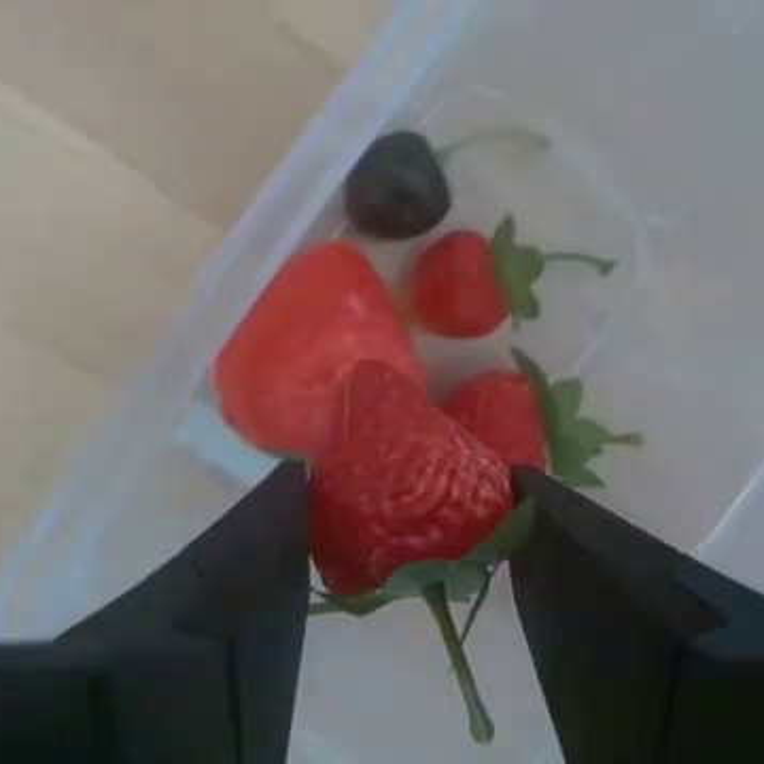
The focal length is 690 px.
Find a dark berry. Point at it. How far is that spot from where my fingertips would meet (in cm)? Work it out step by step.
Where the fingertips would meet: at (424, 498), depth ≈ 10.9 cm
Dark berry: at (397, 185), depth ≈ 16.0 cm
Forward = object depth − fingertip depth = 16.0 − 10.9 = 5.1 cm
Right of the fingertips ≈ -0.1 cm
Down from the fingertips ≈ -6.4 cm
Total distance = √(forward² + right² + down²) = √(5.1² + (-0.1)² + (-6.4)²) = 8.2 cm
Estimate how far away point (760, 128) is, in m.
0.200
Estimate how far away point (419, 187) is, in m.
0.161
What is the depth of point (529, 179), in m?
0.185
